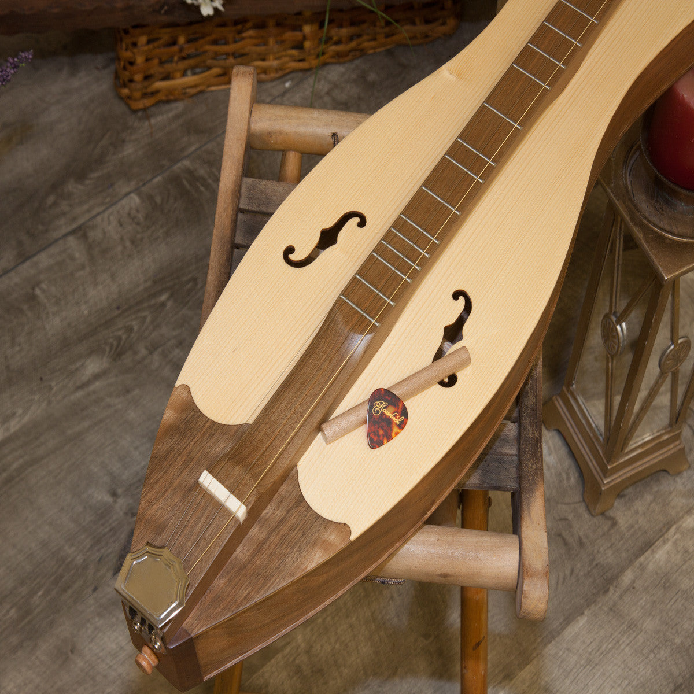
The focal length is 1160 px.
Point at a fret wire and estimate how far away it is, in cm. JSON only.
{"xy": [464, 168], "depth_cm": 66.7}
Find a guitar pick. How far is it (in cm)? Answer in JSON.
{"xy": [384, 417], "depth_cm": 61.4}
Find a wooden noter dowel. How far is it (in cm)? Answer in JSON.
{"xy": [399, 390], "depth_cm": 61.7}
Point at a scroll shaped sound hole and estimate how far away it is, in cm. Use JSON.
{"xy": [454, 335], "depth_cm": 65.4}
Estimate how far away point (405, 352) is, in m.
0.637
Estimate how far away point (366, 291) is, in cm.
63.8
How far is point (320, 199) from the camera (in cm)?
67.6
